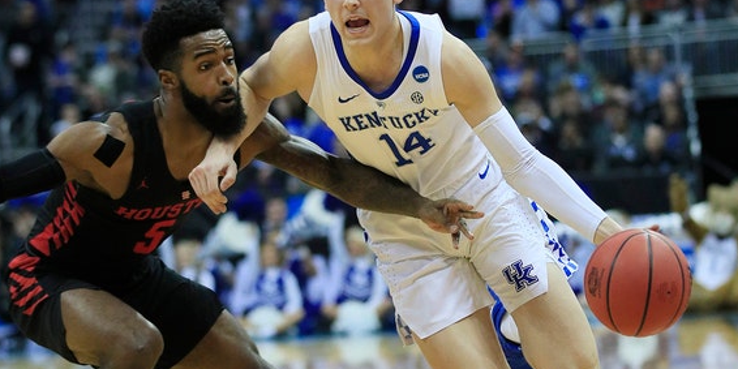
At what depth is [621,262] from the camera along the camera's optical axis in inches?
191

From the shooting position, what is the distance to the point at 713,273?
41.5 ft

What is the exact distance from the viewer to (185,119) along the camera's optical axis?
5364 mm

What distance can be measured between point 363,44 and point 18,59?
42.5ft

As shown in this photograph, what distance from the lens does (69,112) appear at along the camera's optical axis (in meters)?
15.0

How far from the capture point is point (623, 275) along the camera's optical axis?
191 inches

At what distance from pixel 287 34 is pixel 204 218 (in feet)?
26.9

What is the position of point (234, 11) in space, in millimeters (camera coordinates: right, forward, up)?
(-2064, 17288, 2652)

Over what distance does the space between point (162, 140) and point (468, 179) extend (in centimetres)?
145

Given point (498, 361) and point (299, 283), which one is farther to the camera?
point (299, 283)

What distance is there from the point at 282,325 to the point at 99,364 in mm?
7487

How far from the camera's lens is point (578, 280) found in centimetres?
1226

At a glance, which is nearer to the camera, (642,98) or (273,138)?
(273,138)

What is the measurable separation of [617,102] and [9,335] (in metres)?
7.64

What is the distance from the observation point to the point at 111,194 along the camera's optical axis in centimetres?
528

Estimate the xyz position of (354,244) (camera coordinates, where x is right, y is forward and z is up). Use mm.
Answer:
(-166, 12535, -665)

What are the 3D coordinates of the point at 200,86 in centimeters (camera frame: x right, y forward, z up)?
(-78, 521, 45)

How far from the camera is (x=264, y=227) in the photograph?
13060mm

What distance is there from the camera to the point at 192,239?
13.1m

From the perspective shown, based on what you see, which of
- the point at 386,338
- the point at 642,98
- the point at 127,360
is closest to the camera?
the point at 127,360

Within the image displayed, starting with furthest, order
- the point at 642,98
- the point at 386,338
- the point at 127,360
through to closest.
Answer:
the point at 642,98 > the point at 386,338 > the point at 127,360

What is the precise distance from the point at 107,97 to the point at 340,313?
17.4ft
